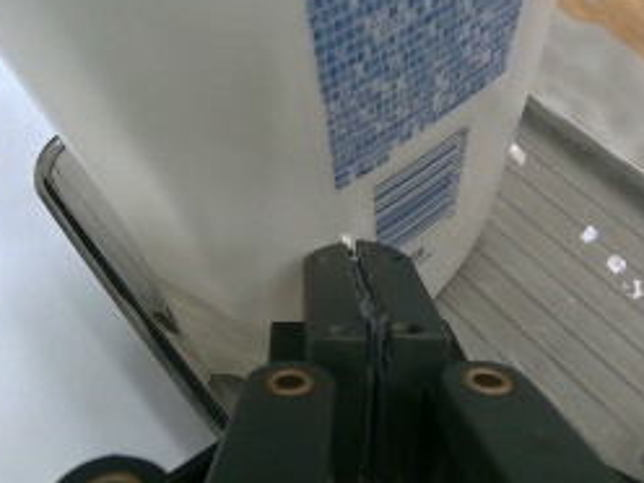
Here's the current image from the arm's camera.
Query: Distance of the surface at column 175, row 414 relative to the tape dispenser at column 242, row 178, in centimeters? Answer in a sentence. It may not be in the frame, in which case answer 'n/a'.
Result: n/a
Query: Can you estimate how far the surface at column 614, row 450 is from the surface at column 6, row 151, in centimeters? Tell me briefly.
Result: About 22.7 centimetres.
Query: How far would I have to move to get from the surface at column 390, row 364 to the surface at column 53, row 172 in a straight line, in centimeters? Answer in a sentence.
Result: It comes to 7.8 centimetres.
